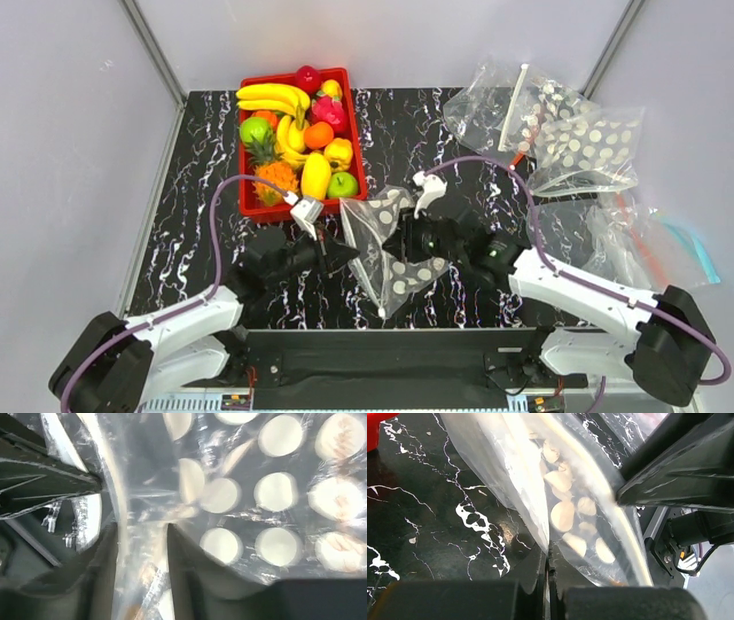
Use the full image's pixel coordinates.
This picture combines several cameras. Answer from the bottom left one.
**Question:** From the jaws, how far left or right is the bag near (261, 421)? I need it in metres.
**Answer:** 0.104 m to the right

**Question:** What is the depth gap between the gripper fingertips and the bag near (261, 421), along the approach direction only? I need it in metres.
**Answer:** ~0.128 m

